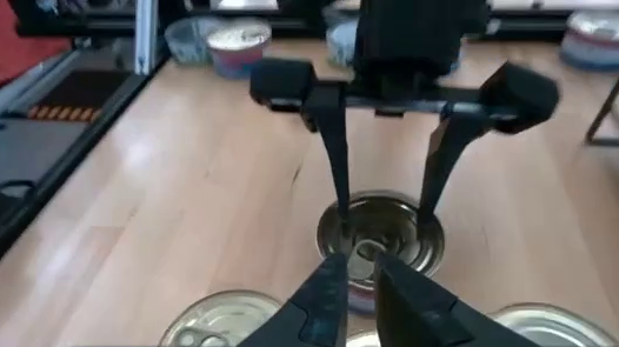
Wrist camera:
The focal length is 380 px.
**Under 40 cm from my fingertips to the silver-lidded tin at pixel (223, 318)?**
yes

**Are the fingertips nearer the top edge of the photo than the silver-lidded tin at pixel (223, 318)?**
yes

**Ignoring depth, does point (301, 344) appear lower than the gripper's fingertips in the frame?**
yes

